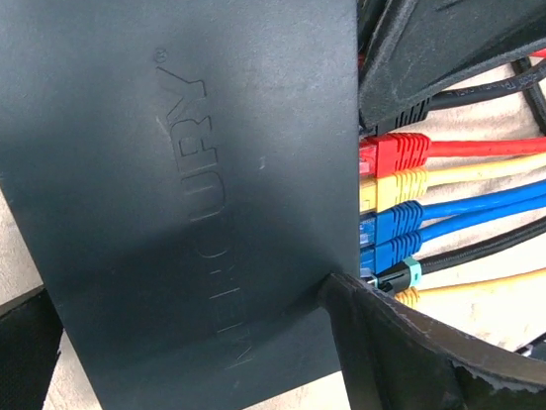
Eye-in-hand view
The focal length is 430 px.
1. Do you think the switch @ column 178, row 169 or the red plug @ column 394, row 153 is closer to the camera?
switch
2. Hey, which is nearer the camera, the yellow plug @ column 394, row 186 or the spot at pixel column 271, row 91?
spot at pixel column 271, row 91
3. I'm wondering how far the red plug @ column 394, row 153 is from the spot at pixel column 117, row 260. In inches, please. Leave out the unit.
3.8
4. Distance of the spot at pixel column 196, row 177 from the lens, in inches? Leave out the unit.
4.5
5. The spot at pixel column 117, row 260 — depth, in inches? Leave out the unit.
4.5
